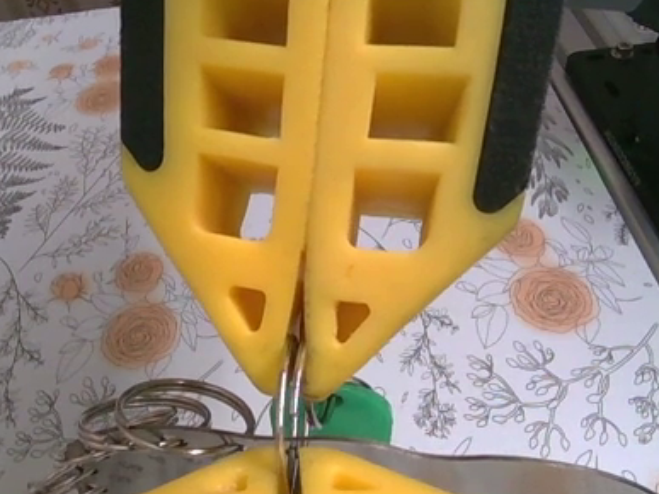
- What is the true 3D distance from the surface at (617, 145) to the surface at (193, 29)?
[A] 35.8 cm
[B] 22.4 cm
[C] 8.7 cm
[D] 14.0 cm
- A
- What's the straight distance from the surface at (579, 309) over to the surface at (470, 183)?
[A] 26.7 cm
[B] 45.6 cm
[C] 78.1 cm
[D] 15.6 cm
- A
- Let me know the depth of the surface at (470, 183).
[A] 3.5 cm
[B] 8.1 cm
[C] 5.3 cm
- B
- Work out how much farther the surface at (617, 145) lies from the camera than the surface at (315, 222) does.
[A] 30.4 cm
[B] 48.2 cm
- A
